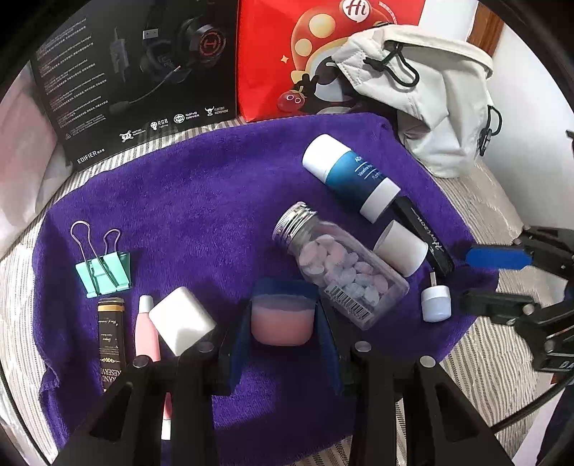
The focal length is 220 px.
Q: distance from camera to the white roll at [402, 247], in cm?
A: about 13.0 cm
Q: distance from camera to the pink block at [282, 325], in cm?
A: about 10.6 cm
Q: Please give distance of the black-gold tube at [111, 337] from the white roll at [402, 247]. (in cm)
A: about 19.4 cm
Q: Which is further into the scene, the candy bottle at [341, 265] or the purple towel at [197, 201]?
A: the purple towel
Q: What's the camera's distance to the pink tube at [145, 332], in cm?
A: about 9.6 cm
